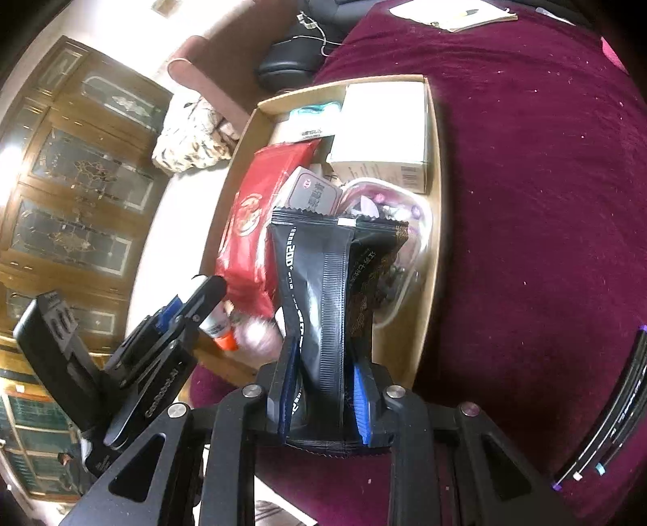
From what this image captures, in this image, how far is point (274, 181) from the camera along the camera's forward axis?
0.193 m

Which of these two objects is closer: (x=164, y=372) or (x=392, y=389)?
(x=392, y=389)

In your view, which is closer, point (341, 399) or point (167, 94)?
point (341, 399)

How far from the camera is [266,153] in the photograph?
0.213 m

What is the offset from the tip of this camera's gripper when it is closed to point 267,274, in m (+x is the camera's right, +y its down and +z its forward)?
(-0.040, -0.040, 0.053)

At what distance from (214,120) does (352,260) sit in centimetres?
149.4

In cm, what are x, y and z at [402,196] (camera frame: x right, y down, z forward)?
(5.5, -5.5, 15.3)

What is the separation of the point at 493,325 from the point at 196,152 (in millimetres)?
2004

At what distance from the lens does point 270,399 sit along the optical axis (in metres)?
0.073

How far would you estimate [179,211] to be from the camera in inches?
78.58

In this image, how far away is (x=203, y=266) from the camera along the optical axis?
0.232 meters

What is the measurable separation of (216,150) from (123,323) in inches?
93.49

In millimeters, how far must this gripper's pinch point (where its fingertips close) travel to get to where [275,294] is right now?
70

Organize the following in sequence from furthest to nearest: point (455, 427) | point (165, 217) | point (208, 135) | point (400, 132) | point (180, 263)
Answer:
1. point (165, 217)
2. point (180, 263)
3. point (208, 135)
4. point (400, 132)
5. point (455, 427)

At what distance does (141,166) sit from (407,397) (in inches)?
125.36

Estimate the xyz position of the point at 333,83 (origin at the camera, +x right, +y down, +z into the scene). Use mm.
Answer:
(15, -202, 198)

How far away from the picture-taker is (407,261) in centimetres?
15.0

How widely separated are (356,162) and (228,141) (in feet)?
4.879

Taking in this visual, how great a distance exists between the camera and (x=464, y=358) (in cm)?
14.3

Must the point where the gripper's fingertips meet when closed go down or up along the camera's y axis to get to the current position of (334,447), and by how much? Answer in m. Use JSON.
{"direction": "down", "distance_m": 0.037}

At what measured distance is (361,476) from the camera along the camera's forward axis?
0.154 m

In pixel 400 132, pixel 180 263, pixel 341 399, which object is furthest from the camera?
pixel 180 263

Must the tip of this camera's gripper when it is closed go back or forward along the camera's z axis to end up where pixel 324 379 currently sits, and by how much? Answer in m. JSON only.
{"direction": "back", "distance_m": 0.034}

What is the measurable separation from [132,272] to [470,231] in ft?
10.278

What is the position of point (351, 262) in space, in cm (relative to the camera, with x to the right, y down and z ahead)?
(1.3, -0.6, 9.6)

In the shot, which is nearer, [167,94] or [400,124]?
[400,124]

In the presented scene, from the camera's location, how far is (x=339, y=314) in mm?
94
